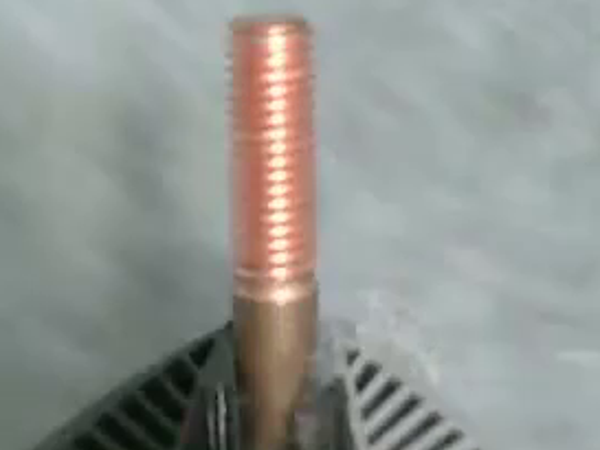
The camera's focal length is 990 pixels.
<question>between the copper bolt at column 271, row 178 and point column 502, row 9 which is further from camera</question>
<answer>Point column 502, row 9 is deeper.</answer>
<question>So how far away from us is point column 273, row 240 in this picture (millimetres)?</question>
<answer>It's about 121 mm away.</answer>
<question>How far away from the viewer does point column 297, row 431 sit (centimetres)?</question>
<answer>It's roughly 12 cm from the lens.</answer>
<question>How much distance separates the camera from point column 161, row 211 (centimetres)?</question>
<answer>19 cm from the camera.</answer>
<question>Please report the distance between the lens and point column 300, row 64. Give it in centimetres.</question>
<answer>Somewhere near 12 cm.</answer>
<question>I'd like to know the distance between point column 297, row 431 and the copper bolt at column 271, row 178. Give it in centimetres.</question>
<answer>3 cm</answer>
